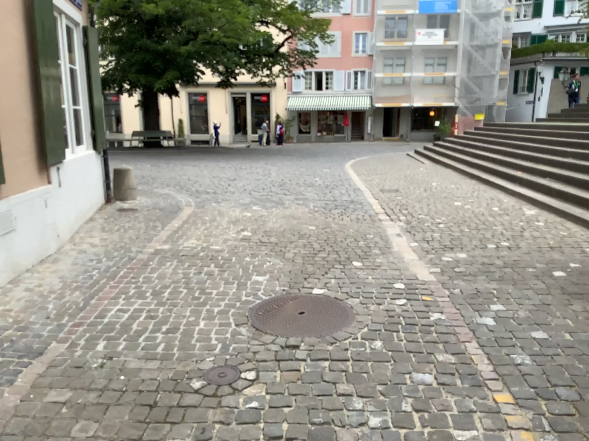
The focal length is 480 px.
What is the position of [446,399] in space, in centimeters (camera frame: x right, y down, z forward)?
(73, 84, 225)

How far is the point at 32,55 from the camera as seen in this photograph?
4.09m

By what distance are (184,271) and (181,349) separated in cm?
127

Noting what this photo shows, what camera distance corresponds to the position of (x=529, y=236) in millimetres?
4898

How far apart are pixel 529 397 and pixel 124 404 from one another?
1.89 m

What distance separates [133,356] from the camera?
2.64 metres

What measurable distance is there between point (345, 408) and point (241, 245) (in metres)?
2.59

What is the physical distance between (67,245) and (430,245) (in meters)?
3.43

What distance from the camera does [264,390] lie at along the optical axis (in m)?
2.33

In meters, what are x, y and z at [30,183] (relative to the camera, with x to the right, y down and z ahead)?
(-2.25, -0.32, 4.17)

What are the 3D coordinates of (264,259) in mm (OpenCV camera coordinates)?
(-220, 342, 4238)

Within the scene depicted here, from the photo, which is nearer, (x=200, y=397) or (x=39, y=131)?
(x=200, y=397)

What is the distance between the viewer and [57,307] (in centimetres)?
322

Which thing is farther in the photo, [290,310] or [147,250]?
[147,250]

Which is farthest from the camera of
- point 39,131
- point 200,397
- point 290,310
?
point 39,131

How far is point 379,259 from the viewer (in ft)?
13.9

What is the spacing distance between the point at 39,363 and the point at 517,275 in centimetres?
339

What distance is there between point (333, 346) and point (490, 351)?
0.87 meters

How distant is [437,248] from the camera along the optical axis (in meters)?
4.54

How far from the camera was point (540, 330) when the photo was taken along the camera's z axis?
9.48 feet

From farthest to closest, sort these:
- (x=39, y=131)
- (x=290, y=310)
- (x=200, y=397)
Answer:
(x=39, y=131)
(x=290, y=310)
(x=200, y=397)

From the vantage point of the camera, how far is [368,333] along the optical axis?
9.53 feet
